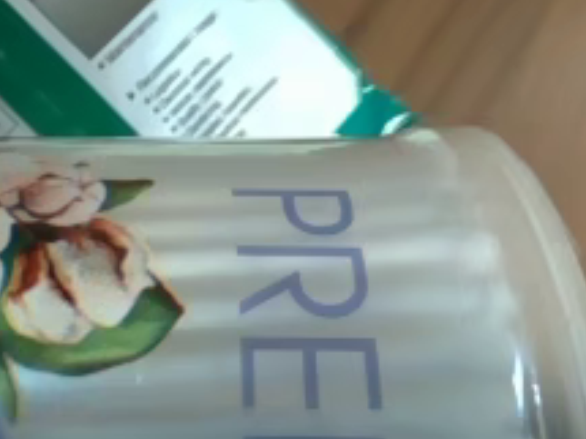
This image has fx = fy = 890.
Query: I want to know how far the spot at (104, 211) is from the camera.
Result: I'd say 83 millimeters.
Query: From the camera's point of view, which is nearer: the spot at (421, 214) or the spot at (170, 137)?
Result: The spot at (421, 214).
Query: In three-dimensional space, how far apart are the spot at (104, 211) and the spot at (508, 44)?
Result: Approximately 264 millimeters.
Query: For this image, is the camera closer to the spot at (213, 424) or not, when compared with the spot at (508, 44)? (yes/no)
Result: Yes
